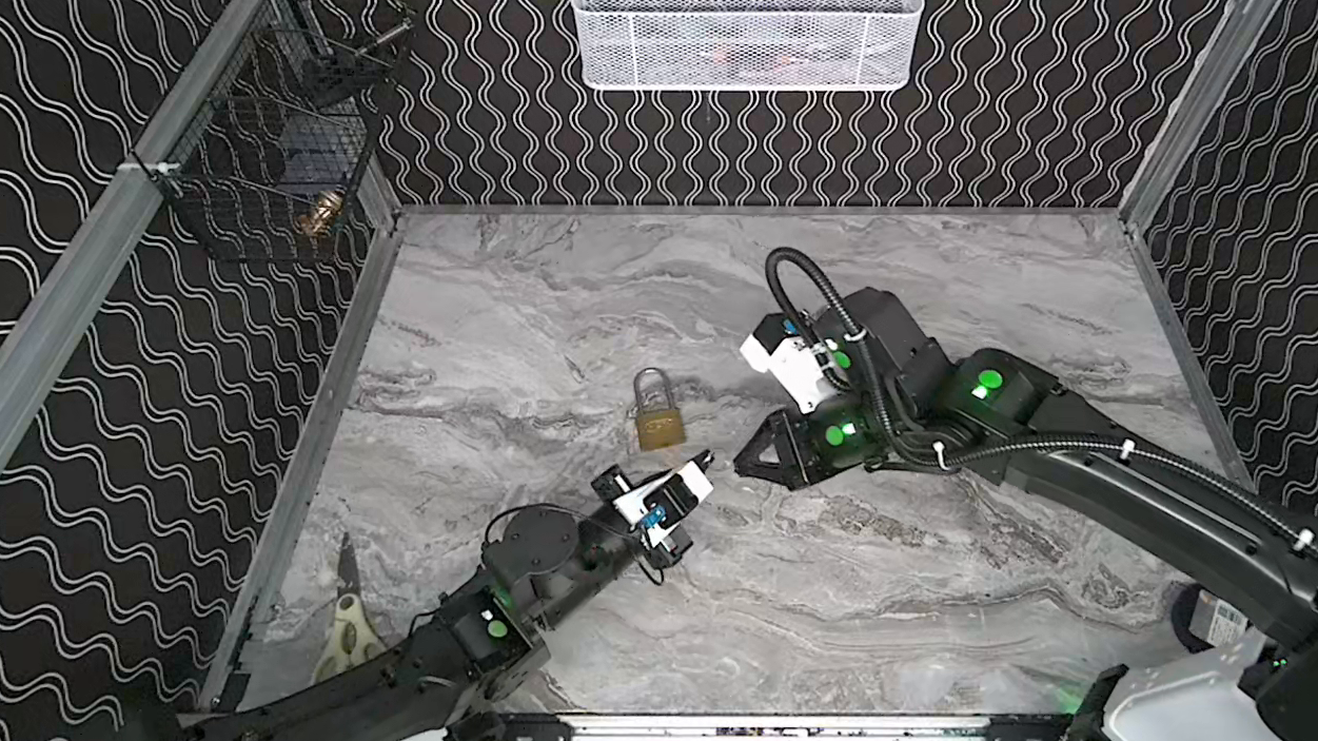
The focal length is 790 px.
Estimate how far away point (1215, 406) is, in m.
1.071
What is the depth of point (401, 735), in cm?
55.5
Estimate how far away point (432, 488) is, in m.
0.949
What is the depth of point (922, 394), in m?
0.571
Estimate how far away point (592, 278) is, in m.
1.150
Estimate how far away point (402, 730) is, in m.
0.552
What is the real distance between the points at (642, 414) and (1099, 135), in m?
0.782
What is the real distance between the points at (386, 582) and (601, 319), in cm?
41.6
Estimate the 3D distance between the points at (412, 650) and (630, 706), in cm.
29.9
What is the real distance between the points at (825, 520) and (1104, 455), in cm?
47.5
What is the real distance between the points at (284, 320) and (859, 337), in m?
0.782
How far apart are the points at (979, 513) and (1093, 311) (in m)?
0.374
